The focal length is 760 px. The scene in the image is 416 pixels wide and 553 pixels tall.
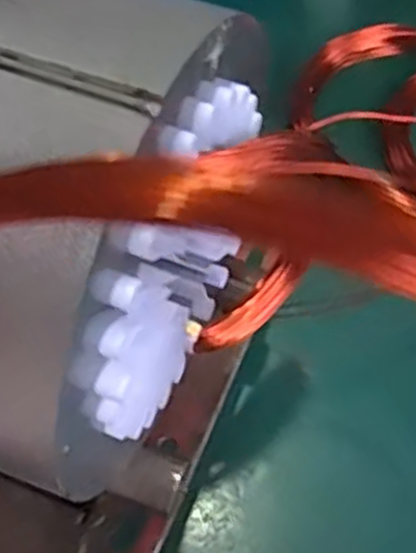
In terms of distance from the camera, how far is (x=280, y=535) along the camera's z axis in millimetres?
325

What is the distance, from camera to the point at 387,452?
33.4 centimetres

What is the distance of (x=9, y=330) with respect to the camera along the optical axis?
0.208m

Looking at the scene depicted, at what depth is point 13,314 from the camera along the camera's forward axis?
20.8 centimetres

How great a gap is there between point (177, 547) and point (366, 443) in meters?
0.093

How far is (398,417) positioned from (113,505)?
0.430ft

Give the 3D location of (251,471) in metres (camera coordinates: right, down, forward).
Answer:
(0.020, 0.086, 0.337)

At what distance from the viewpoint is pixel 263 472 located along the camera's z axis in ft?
1.107

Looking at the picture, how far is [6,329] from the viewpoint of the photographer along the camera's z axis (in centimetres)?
20.8

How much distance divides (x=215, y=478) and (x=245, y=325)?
0.082 metres

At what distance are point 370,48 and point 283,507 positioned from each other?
0.964ft

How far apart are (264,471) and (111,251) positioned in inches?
7.12

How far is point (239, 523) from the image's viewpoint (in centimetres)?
32.6

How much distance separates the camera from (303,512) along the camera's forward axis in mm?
329

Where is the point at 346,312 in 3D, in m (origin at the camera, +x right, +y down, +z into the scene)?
(0.067, 0.017, 0.360)

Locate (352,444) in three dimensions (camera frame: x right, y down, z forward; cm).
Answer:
(6.5, 7.5, 34.0)

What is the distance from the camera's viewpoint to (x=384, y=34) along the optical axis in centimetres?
47.3
